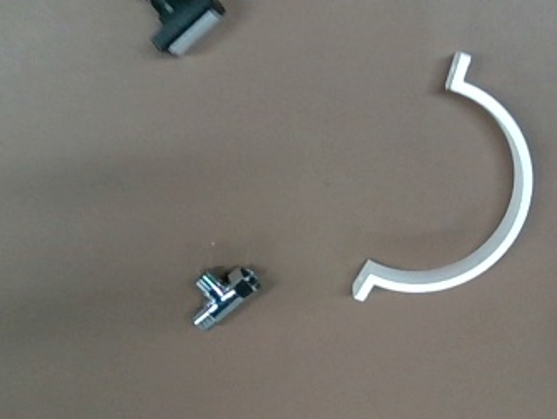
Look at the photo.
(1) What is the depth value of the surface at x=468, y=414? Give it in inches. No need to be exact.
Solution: 20
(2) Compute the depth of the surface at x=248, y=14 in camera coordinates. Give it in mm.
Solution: 455
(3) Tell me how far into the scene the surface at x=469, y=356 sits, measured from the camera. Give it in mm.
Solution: 507
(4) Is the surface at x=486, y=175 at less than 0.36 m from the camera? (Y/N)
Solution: N
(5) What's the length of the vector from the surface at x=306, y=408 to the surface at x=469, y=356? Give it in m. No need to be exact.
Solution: 0.14
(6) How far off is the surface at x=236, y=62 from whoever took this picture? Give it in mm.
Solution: 464
